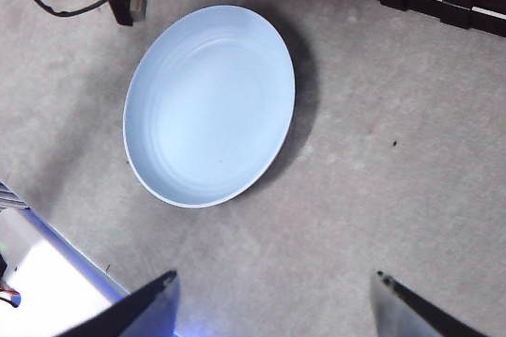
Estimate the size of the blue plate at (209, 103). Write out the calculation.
Real span ~ 20.0 cm
Edges: (184, 207), (234, 6)
Span in pixels = sqrt((234 - 184)**2 + (207 - 6)**2) = 207 px
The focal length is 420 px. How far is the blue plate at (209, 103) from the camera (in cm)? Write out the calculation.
Depth = focal length * real span / span in pixels = 420 * 20.0 / 207 = 40.6 cm
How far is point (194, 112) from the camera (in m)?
0.442
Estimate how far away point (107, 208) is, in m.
0.480
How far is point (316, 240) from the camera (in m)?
0.368
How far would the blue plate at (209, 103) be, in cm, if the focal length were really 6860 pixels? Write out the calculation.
Depth = focal length * real span / span in pixels = 6860 * 20.0 / 207 = 662.8 cm
